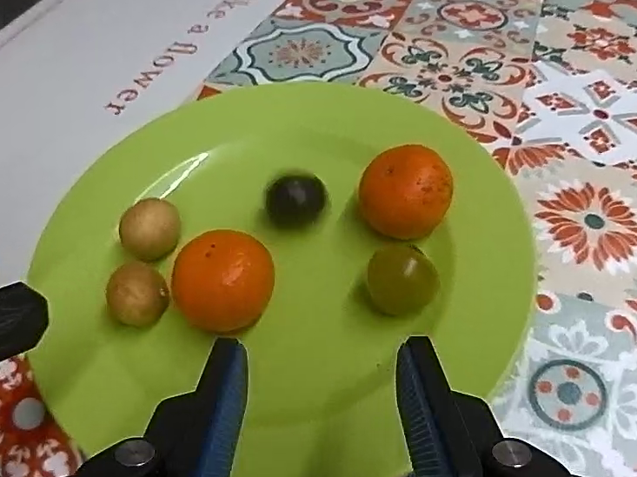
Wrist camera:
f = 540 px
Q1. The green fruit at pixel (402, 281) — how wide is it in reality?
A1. Approximately 2.7 cm.

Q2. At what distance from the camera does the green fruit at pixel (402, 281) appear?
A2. Maybe 19.3 cm.

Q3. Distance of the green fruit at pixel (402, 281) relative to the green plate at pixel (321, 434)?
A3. About 6.2 cm apart.

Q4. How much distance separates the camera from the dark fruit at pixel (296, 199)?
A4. Somewhere near 22.8 cm.

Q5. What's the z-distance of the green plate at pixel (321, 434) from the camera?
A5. It's about 16.9 cm away.

